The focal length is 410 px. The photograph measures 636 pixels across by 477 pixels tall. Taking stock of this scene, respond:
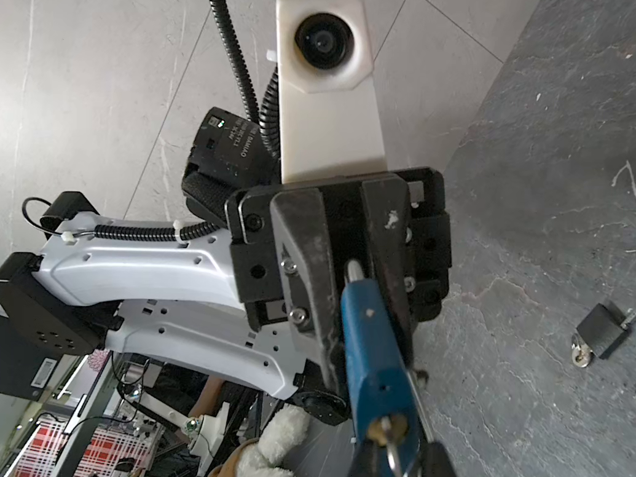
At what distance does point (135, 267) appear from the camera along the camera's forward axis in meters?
0.36

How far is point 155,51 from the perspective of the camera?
68.5cm

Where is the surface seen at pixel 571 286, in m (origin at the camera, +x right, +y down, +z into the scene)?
(0.232, 0.042, 0.342)

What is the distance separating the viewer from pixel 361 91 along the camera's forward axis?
0.16 meters

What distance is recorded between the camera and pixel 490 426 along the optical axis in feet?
1.23

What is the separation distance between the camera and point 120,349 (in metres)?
0.45

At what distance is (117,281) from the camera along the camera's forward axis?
0.37 m

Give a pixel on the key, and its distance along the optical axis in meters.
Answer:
[395,459], 0.091 meters

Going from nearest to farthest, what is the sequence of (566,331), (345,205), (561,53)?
(345,205) → (566,331) → (561,53)

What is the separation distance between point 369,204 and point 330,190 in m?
0.02

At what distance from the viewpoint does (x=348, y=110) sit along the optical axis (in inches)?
6.58

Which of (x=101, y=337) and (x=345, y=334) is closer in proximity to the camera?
(x=345, y=334)

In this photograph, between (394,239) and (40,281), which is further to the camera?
(40,281)

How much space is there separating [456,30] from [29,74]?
0.66 meters

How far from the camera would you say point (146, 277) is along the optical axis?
36.2 centimetres

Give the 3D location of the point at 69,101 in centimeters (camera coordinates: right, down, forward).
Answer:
(-36.2, -19.6, 70.7)

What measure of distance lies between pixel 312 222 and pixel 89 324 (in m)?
0.34

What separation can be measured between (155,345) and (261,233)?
316 mm
